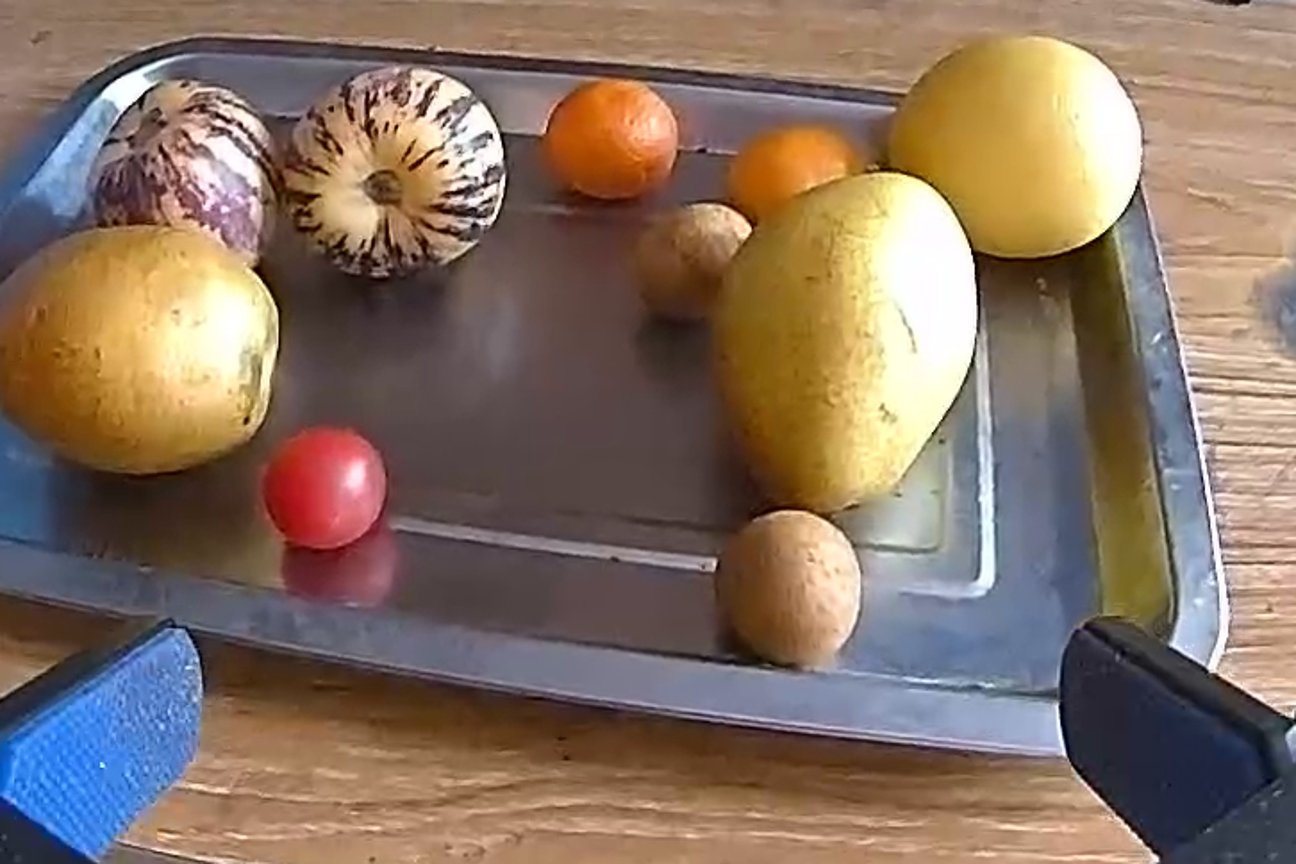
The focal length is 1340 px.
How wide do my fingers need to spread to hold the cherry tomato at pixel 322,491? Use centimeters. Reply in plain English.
A gripper closing on the cherry tomato at pixel 322,491 needs an opening of about 2.5 cm.
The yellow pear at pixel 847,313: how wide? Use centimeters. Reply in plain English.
The physical width of the yellow pear at pixel 847,313 comes out to 5.4 cm.
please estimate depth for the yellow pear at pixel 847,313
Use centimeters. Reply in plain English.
Relative to the camera, the yellow pear at pixel 847,313 sits at a depth of 24.8 cm.
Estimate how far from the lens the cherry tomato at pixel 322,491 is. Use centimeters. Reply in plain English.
The camera sees the cherry tomato at pixel 322,491 at a depth of 25.3 cm.
